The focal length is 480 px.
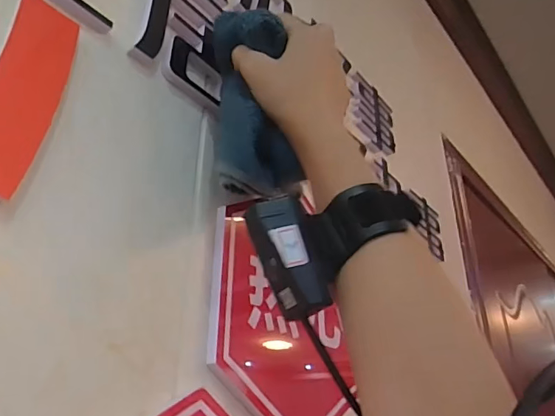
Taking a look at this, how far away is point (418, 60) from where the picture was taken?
101.8 centimetres

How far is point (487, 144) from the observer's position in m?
1.613

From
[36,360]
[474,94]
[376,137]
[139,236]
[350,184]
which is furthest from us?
[474,94]

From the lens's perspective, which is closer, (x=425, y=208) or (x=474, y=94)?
(x=425, y=208)

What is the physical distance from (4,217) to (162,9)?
0.755 ft

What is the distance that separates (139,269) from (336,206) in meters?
0.141

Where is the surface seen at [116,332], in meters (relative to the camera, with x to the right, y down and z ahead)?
(-0.101, 0.078, 0.299)

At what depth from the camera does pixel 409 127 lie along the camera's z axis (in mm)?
875

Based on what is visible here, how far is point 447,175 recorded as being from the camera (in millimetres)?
981

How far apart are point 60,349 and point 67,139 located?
0.431ft

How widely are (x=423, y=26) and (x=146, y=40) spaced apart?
2.795 feet

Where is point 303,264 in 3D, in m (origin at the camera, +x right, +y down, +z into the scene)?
(0.015, 0.032, 0.274)

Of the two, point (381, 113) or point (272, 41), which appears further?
point (381, 113)

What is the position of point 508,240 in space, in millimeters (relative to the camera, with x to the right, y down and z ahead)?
(593, 84, 1248)

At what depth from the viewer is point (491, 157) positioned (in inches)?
65.01

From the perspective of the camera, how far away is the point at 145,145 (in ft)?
1.172

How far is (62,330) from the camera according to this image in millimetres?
270

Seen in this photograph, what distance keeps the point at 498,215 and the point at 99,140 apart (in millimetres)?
1117

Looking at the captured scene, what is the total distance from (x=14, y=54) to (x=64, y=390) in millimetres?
198

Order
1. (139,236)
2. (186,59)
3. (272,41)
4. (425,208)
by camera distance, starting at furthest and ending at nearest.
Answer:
(425,208)
(186,59)
(272,41)
(139,236)

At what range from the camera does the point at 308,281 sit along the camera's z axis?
27.1 centimetres

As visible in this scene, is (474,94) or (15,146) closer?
(15,146)

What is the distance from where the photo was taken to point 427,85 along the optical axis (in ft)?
3.192
